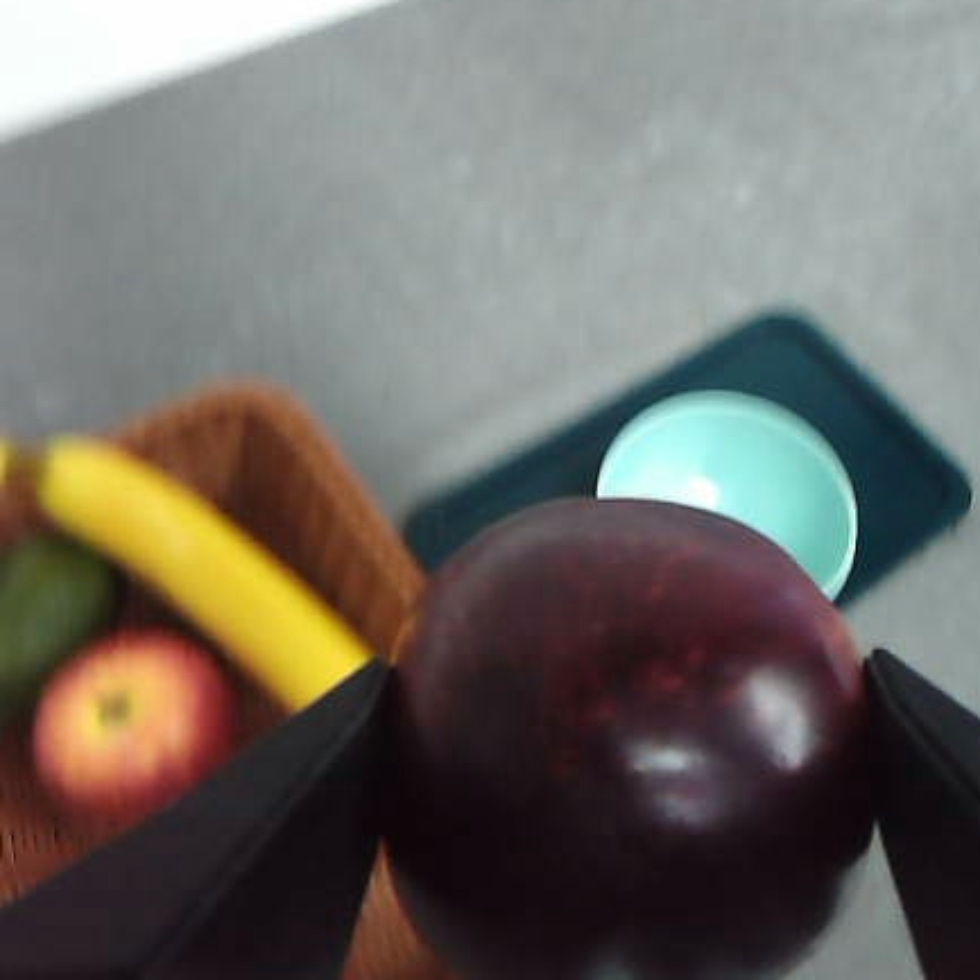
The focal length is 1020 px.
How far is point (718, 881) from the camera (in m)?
0.10
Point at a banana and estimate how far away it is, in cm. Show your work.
Pixel: (198, 560)
Edge pixels: (148, 587), (212, 502)
Size in the image = √((212 - 148)² + (587 - 502)²) = 106 px
Physical size ≈ 4.5 cm
Distance from the camera = focal length × physical size / size in the image = 1020 × 4.5 / 106 = 43.3 cm
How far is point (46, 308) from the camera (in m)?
0.55
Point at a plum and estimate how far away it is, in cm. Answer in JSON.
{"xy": [628, 743], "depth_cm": 10.0}
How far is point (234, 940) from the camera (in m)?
0.08
